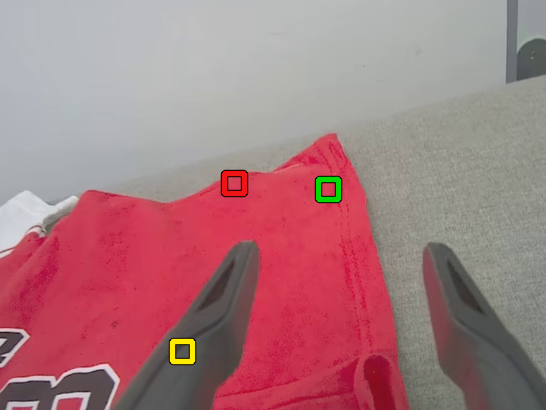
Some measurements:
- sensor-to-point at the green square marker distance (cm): 27.7
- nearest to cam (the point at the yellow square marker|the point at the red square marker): point at the yellow square marker
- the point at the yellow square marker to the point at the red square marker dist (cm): 24.9
